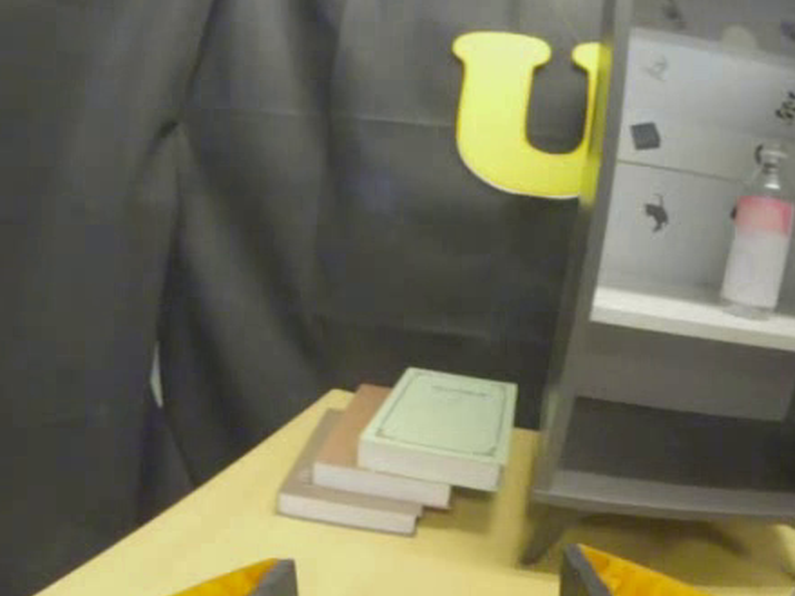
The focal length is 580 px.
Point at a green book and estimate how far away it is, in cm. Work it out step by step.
Location: (437, 437)
Endpoints: (375, 417), (509, 439)
Span in pixels = sqrt((509 - 375)^2 + (439 - 417)^2) = 136 px
Physical span ≈ 16.7 cm
Distance from the camera = focal length * physical span / span in pixels = 580 * 16.7 / 136 = 71.2 cm
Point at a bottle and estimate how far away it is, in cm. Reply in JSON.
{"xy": [766, 211], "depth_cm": 51.1}
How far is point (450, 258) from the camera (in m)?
0.963
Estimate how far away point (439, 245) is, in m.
0.960
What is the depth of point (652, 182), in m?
0.740
